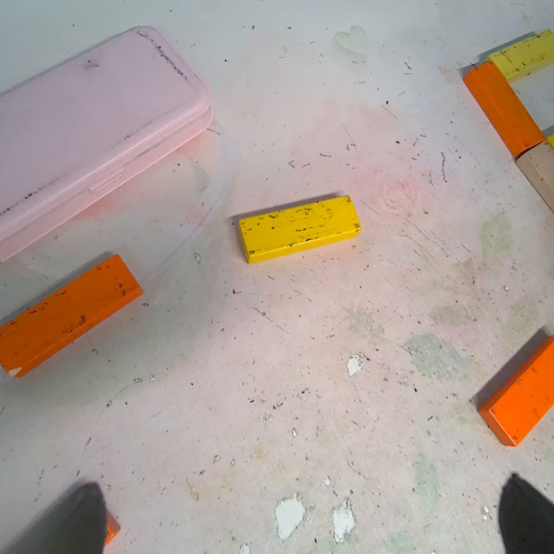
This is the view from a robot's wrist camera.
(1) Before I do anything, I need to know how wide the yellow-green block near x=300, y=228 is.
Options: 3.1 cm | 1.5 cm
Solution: 3.1 cm
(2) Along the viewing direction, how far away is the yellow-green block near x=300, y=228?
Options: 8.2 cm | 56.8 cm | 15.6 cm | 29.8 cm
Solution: 29.8 cm
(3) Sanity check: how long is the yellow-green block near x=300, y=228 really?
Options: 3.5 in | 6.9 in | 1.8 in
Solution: 3.5 in
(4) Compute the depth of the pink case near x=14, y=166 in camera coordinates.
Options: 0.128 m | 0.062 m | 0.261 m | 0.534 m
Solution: 0.261 m
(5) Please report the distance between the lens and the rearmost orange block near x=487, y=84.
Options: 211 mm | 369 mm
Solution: 369 mm
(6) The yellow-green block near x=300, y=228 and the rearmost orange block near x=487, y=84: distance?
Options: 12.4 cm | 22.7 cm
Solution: 22.7 cm
